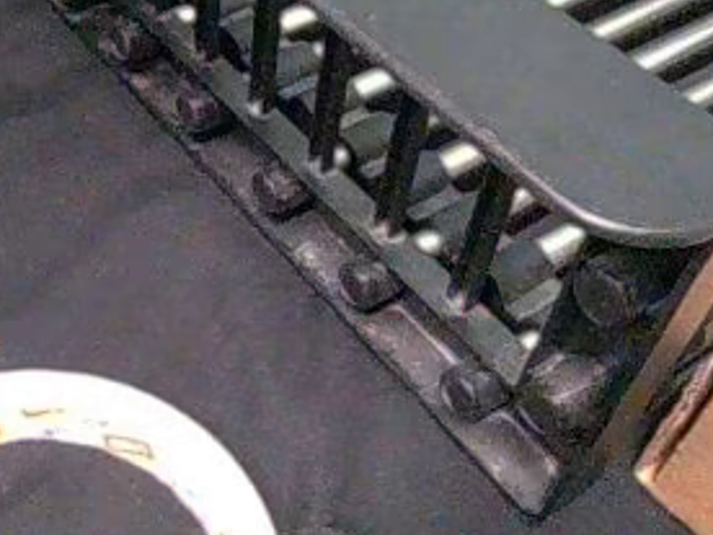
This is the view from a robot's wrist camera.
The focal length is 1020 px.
Question: How far back from the lens is pixel [107, 251]? Round it. Spell it out.
Answer: twenty-three centimetres

Question: depth from camera for pixel [548, 329]
Round it. Spell it out.
Answer: eighteen centimetres

Question: closer to camera: pixel [192, 164] or pixel [435, 89]?
Answer: pixel [435, 89]

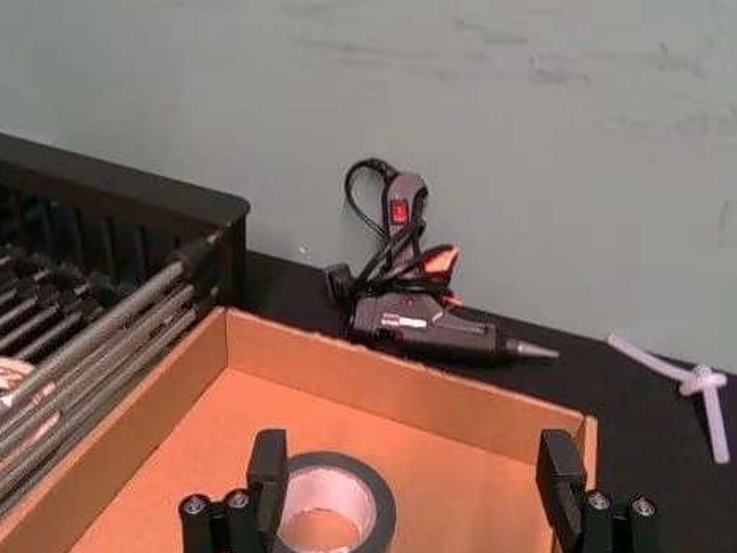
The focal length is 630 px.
Question: How far back from the lens is pixel [225, 227]? Round it. Spell it out.
Answer: thirty-two centimetres

Question: depth from camera for pixel [588, 506]
Round it. Spell it out.
Answer: fifteen centimetres

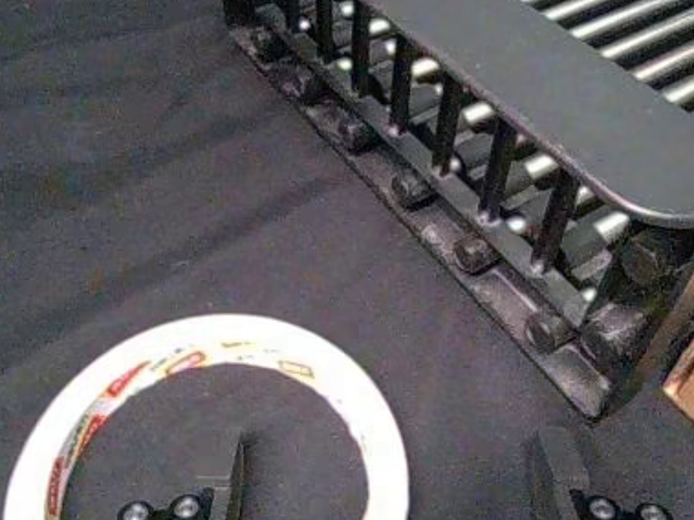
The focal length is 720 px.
Question: How far back from the lens is pixel [266, 456]? Round it. Spell it out.
Answer: nineteen centimetres

Question: depth from camera for pixel [691, 127]
Round it. Spell it out.
Answer: thirteen centimetres

